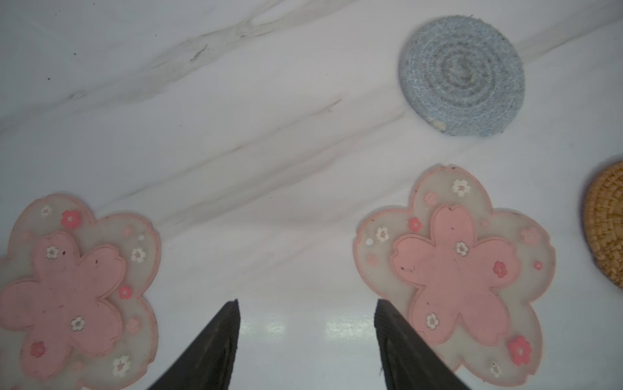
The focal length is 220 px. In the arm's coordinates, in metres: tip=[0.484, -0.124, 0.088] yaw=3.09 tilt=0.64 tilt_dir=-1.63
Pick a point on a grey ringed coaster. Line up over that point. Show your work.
Grey ringed coaster: pixel (461, 76)
Going straight down, the gripper lands at: (308, 277)
Gap right in the image ~ 0.137 m
Gap up in the image ~ 0.158 m
Image right, in the arm's axes = (cos(yaw), sin(yaw)) = (cos(3.09), sin(3.09)) = (-0.999, 0.052)
Image up, in the arm's axes = (-sin(yaw), cos(yaw)) = (-0.052, -0.999)
Move = gap right * image right + gap up * image up = 0.137 * (-0.999, 0.052) + 0.158 * (-0.052, -0.999) = (-0.145, -0.151) m
Goal = tip + move = (0.484, -0.124) + (-0.145, -0.151) = (0.339, -0.275) m
Length of the move = sqrt((-0.145)**2 + (-0.151)**2) = 0.209 m
Already lined up (within 0.02 m)? 0.209 >= 0.02, so no
